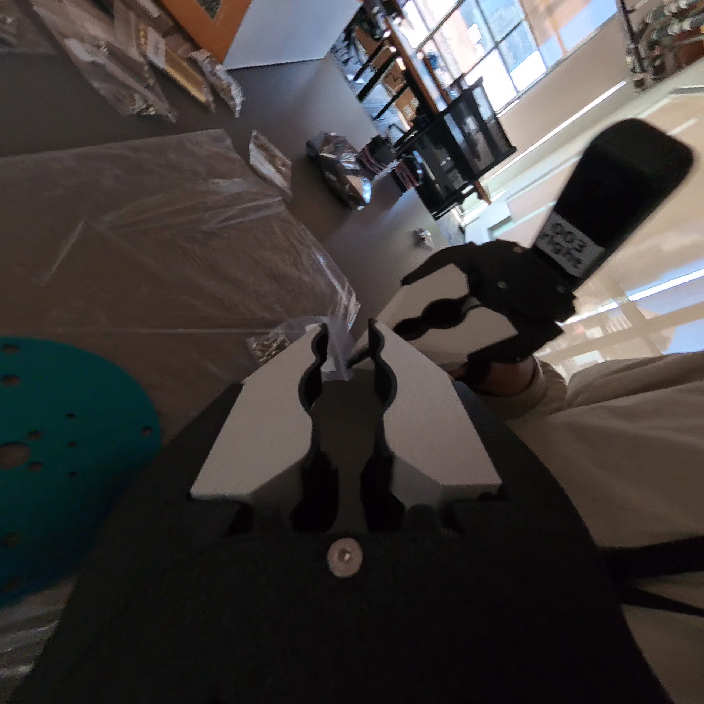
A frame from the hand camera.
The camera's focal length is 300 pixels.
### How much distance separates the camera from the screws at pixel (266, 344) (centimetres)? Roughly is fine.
Approximately 18 cm.

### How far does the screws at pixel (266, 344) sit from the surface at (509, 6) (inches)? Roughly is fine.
Approximately 260 in.

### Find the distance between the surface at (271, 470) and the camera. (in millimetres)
Approximately 68 mm.

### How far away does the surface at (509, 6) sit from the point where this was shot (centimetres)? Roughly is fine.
Approximately 411 cm.

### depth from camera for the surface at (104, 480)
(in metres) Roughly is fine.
Approximately 0.11 m.

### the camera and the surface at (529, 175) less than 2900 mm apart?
No.

